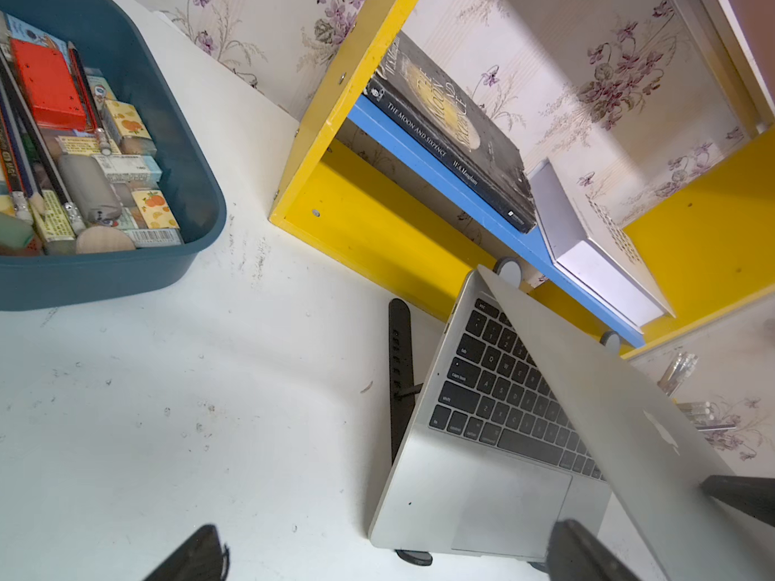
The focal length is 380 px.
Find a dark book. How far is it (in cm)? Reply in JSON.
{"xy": [422, 100], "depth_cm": 34.9}
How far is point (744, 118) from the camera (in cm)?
49.6
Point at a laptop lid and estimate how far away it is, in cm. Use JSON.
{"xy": [730, 562], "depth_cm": 18.9}
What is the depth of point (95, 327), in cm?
24.2
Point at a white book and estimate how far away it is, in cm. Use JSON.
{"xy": [589, 246], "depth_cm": 41.5}
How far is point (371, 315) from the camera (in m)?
0.414
